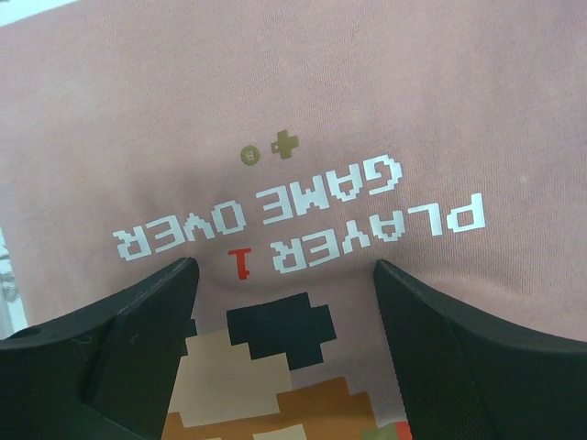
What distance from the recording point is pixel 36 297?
16.5cm

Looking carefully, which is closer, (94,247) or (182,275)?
(182,275)

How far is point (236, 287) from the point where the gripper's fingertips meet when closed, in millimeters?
22

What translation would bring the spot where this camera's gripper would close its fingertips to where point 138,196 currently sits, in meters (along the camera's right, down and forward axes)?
(-0.060, -0.029, 0.000)

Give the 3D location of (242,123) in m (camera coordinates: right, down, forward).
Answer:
(-0.017, -0.040, 0.144)

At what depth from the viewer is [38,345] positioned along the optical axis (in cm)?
5.8

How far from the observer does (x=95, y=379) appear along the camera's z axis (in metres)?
0.073

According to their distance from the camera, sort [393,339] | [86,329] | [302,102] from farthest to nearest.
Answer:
[302,102] → [393,339] → [86,329]

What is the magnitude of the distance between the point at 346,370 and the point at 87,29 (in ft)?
0.581

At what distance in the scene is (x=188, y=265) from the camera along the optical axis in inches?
5.45

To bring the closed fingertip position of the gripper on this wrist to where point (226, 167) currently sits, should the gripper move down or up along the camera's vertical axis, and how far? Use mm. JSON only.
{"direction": "up", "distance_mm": 41}

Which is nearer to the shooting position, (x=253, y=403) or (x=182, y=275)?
(x=182, y=275)

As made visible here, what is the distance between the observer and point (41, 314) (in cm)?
16.6

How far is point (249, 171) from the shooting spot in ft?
0.476

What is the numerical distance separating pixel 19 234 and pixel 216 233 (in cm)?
9.3

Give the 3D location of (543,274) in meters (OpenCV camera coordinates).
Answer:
(0.100, 0.020, 0.138)

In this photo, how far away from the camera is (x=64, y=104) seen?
0.151 m

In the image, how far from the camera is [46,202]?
0.157 m

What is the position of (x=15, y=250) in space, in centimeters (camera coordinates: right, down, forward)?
(-12.4, 1.3, 16.3)

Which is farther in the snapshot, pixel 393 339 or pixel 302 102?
pixel 302 102

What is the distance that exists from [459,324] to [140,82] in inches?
5.65

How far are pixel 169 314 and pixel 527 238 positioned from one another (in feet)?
0.441

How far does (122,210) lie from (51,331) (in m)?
0.084

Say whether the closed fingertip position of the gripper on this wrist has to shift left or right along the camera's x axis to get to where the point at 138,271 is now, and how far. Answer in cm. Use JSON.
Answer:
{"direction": "left", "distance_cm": 6.2}

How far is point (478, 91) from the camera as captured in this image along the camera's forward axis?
0.134m

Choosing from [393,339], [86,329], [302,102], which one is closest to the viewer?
[86,329]

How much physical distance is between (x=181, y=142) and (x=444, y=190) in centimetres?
10.6
